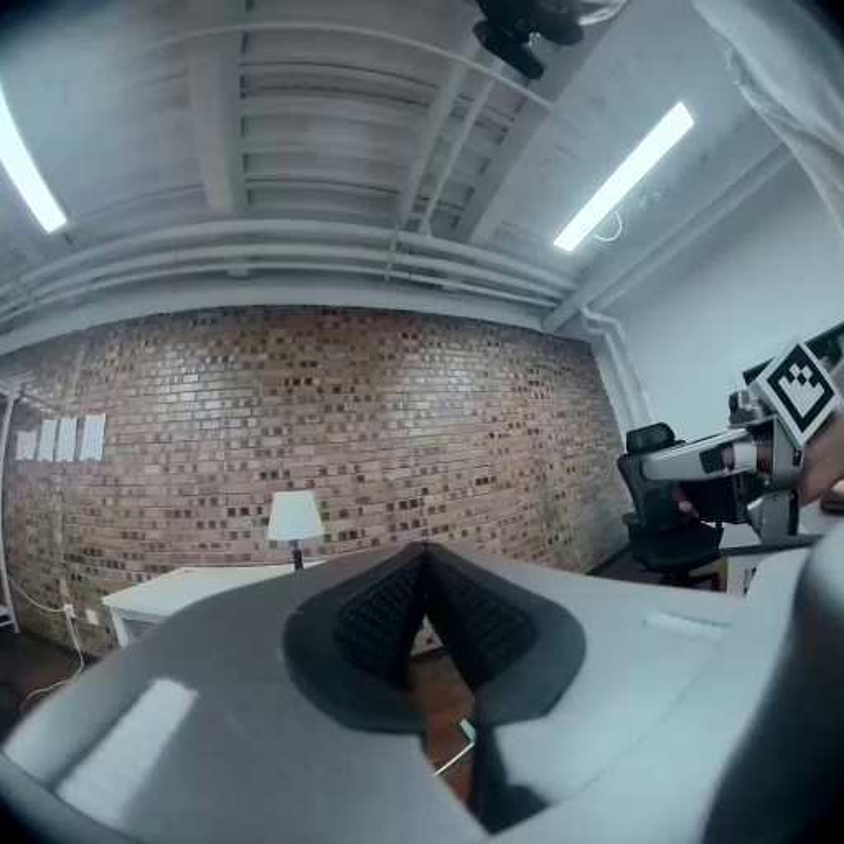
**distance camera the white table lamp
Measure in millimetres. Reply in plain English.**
The white table lamp sits 798 mm from the camera.

